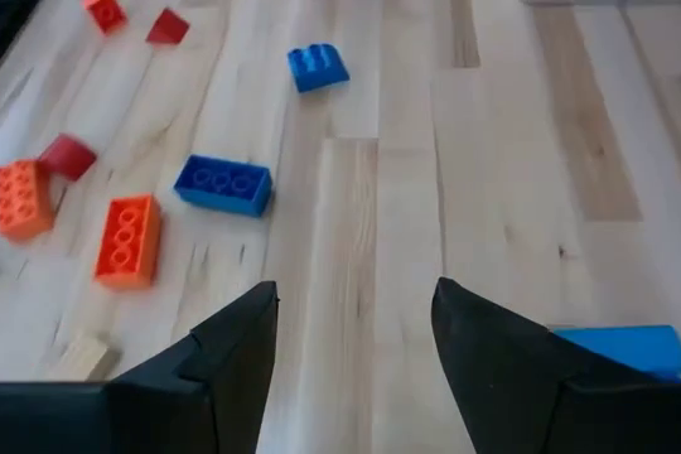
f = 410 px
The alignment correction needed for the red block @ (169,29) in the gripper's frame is 16.0 centimeters left and 10.7 centimeters up.
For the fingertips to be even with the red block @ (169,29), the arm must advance 36.2 centimeters.
